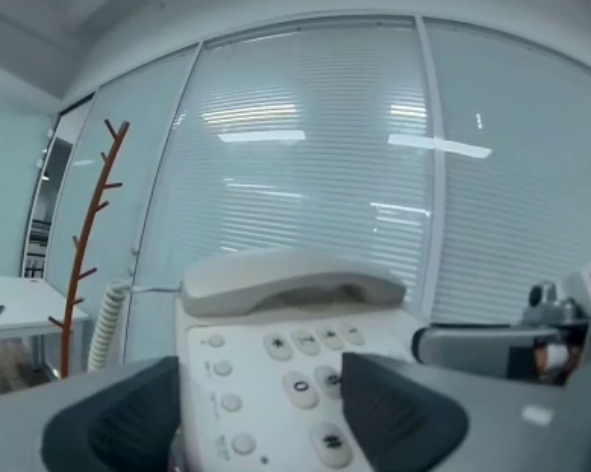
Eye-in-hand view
(1) In this picture, how far from the camera is point x=432, y=130?
A: 70.7cm
B: 148.3cm
Solution: A
(2) So how far away from us is point x=84, y=232 in this picture?
A: 66.0cm
B: 117.1cm
C: 207.9cm
D: 37.2cm
Solution: A
(3) Order point x=349, y=206 and point x=50, y=198 by distance to the camera: which is closest?
A: point x=50, y=198
B: point x=349, y=206
Solution: B
